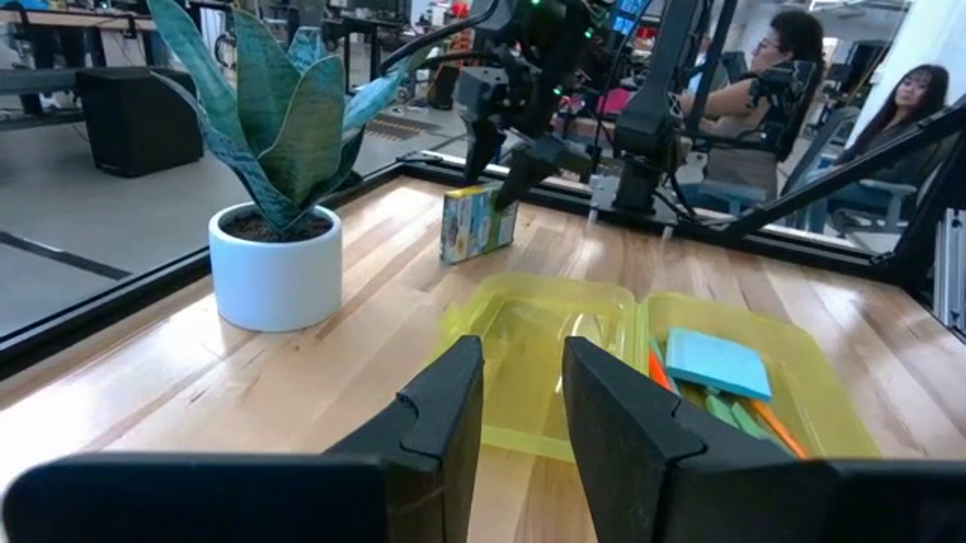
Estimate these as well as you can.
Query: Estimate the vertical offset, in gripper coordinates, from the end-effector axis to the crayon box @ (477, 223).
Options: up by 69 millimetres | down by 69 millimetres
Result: down by 69 millimetres
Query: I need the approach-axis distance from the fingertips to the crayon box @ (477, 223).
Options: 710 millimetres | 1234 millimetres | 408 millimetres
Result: 408 millimetres
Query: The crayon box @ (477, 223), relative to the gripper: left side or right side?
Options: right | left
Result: left
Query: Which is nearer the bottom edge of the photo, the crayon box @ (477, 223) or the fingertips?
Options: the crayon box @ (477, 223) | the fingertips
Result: the fingertips
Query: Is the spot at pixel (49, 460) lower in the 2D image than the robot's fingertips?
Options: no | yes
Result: yes
